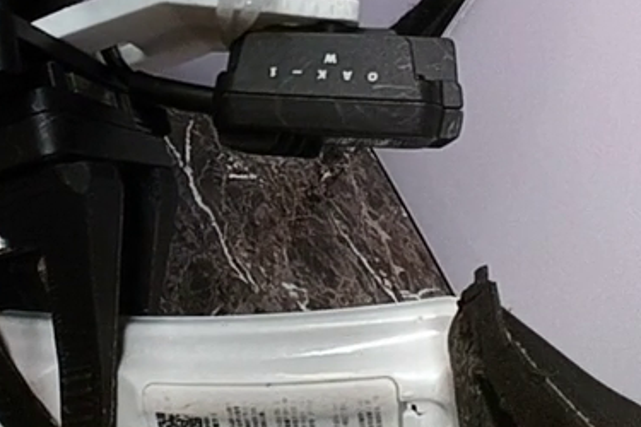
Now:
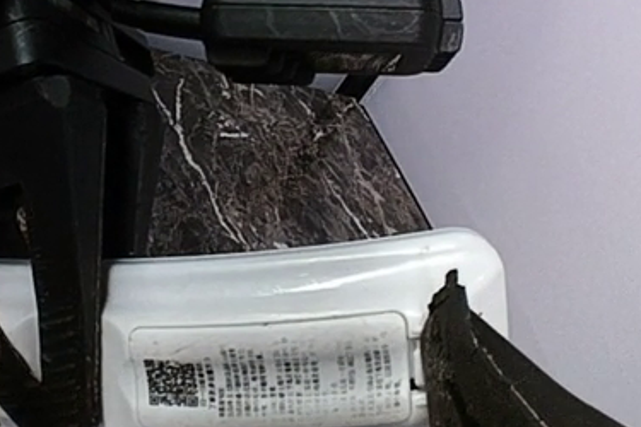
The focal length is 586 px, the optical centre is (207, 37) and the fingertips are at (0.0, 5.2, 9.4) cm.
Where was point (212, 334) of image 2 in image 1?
[219, 392]
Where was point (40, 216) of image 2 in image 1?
[61, 286]
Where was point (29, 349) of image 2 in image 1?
[51, 399]
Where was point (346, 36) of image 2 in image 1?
[350, 126]
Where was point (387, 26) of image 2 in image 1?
[388, 118]
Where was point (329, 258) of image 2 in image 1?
[330, 324]
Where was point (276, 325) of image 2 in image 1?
[277, 386]
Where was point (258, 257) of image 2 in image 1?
[264, 320]
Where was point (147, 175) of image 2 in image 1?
[162, 235]
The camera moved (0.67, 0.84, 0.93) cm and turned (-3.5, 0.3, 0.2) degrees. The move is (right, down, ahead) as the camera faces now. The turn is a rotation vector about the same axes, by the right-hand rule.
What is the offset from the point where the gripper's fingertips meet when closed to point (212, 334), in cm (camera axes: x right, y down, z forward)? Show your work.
Match in image 1: (219, 392)
Lens distortion: too large to triangulate
Depth by eye: about 10.4 cm
Right of the camera: about 0.1 cm
Down from the camera: about 5.8 cm
From the fingertips = (right, down, depth) - fingertips = (0.1, 5.8, 10.4) - (0.0, 5.2, 9.4) = (0.1, 0.6, 1.0) cm
Would the fingertips close on that exact spot? maybe
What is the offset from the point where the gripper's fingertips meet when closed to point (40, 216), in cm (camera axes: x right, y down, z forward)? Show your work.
Match in image 1: (61, 286)
Lens distortion: large, but it has little effect on this depth
With the camera's turn undone = (61, 286) rotated by (3.5, -0.3, -0.2) degrees = (62, 246)
Disparity in y = 246 - 216 = 30 px
Pixels from centre = 246 - 37 = 209 px
Depth = (focal length * move down - pixels from centre * move ahead) / disparity = (586 * 0.84 - 209 * 0.93) / 30 = (492.24 - 194.37) / 30 = 297.87 / 30 = 9.9 cm
Right of the camera: about -3.0 cm
Down from the camera: about 3.2 cm
From the fingertips = (right, down, depth) - fingertips = (-3.0, 3.2, 9.9) - (0.0, 5.2, 9.4) = (-3.0, -2.0, 0.5) cm
Would the fingertips close on that exact spot? maybe
